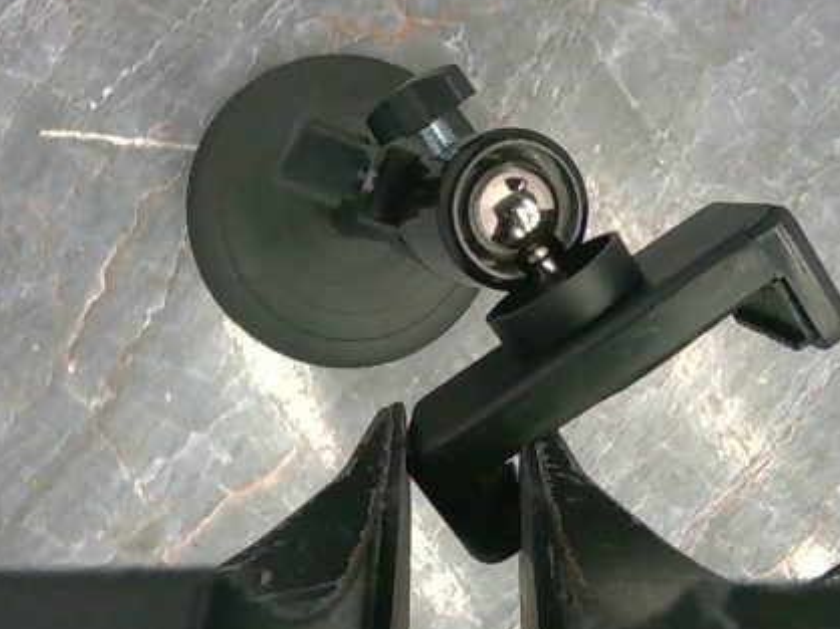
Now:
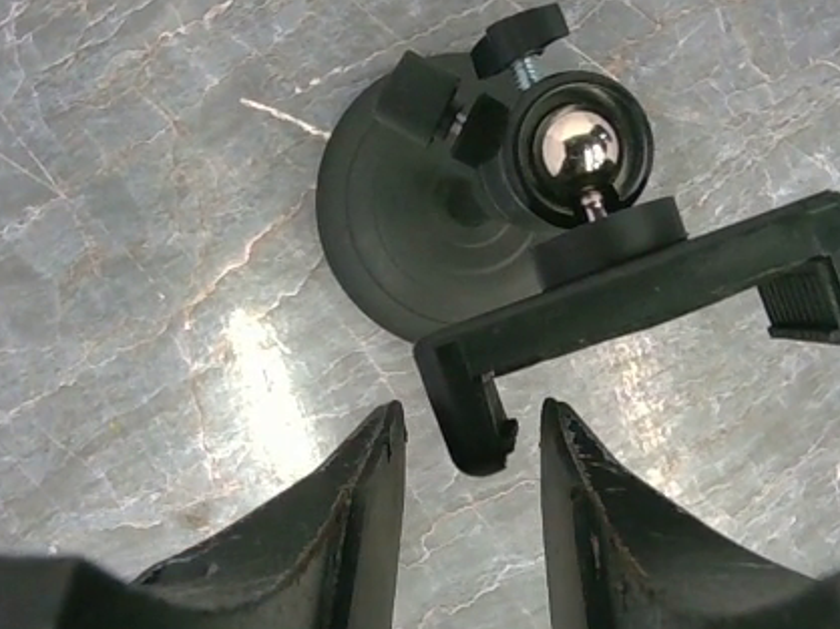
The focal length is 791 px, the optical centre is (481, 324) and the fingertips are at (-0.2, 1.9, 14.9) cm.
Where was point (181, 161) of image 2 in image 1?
[5, 212]
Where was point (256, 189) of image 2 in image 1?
[88, 217]
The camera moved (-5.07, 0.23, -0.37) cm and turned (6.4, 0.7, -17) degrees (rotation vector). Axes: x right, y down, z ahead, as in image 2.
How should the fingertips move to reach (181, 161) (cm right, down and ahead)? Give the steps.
Same point in image 1: (5, 212)
Lens distortion: small
With the camera's turn undone = (5, 212) rotated by (-6.4, -0.7, 17) degrees = (41, 166)
Disparity in x = 41 - 181 = -140 px
Pixels from centre = 41 - 481 = -440 px
Depth = (focal length * move right - pixels from centre * move ahead) / disparity = (791 * (-5.07) - (-440) * (-0.37)) / (-140) = (-4010.37 - 162.8) / (-140) = -4173.17 / (-140) = 29.8 cm
Right of the camera = (x - centre x) * depth / focal length = (181 - 481) * 29.8 / 791 = -11.3 cm
Down from the camera = (y - centre y) * depth / focal length = (161 - 324) * 29.8 / 791 = -6.1 cm
Offset = (right, down, depth) - fingertips = (-11.3, -6.1, 29.8) - (-0.2, 1.9, 14.9) = (-11.1, -8.0, 14.9) cm
Between the fingers? no
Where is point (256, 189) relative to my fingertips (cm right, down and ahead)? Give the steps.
Same point in image 1: (88, 217)
Lens distortion: small
With the camera's turn undone = (88, 217) rotated by (-6.4, -0.7, 17) degrees = (118, 194)
Disparity in x = 118 - 256 = -138 px
Pixels from centre = 118 - 481 = -363 px
Depth = (focal length * move right - pixels from centre * move ahead) / disparity = (791 * (-5.07) - (-363) * (-0.37)) / (-138) = (-4010.37 - 134.31) / (-138) = -4144.68 / (-138) = 30.0 cm
Right of the camera = (x - centre x) * depth / focal length = (256 - 481) * 30.0 / 791 = -8.5 cm
Down from the camera = (y - centre y) * depth / focal length = (189 - 324) * 30.0 / 791 = -5.1 cm
Offset = (right, down, depth) - fingertips = (-8.5, -5.1, 30.0) - (-0.2, 1.9, 14.9) = (-8.3, -7.0, 15.1) cm
Between the fingers? no
